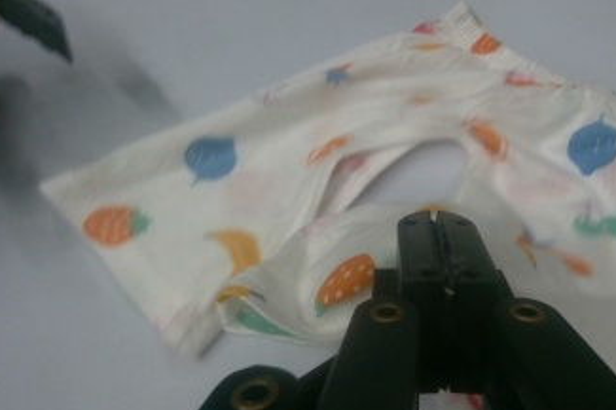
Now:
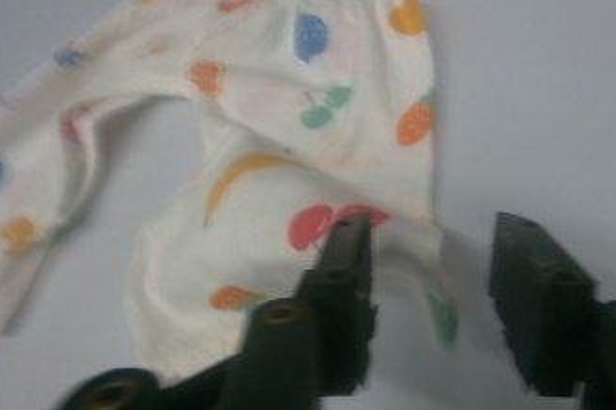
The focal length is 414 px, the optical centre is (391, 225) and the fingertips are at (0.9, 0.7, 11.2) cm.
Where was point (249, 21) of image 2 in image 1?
[536, 103]
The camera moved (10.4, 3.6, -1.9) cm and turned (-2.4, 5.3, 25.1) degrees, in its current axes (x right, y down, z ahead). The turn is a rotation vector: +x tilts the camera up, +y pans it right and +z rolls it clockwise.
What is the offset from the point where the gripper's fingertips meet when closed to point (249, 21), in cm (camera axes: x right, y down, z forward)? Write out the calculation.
Match in image 1: (536, 103)
Lens distortion: small
With the camera's turn undone = (536, 103) rotated by (2.4, -5.3, -25.1) degrees = (429, 45)
Parallax in x = 429 − 249 = 180 px
Pixels from centre = 429 − 391 = 38 px
Depth = (focal length × move right − pixels from centre × move ahead) / parallax = (414 × 10.4 − 38 × (-1.9)) / 180 = (4305.6 − (-72.2)) / 180 = 4377.8 / 180 = 24.3 cm
Right of the camera = (x − centre x) × depth / focal length = (249 − 391) × 24.3 / 414 = -8.3 cm
Down from the camera = (y − centre y) × depth / focal length = (21 − 225) × 24.3 / 414 = -12.0 cm
Offset = (right, down, depth) − fingertips = (-8.3, -12.0, 24.3) − (0.9, 0.7, 11.2) = (-9.2, -12.7, 13.1) cm
Between the fingers? no
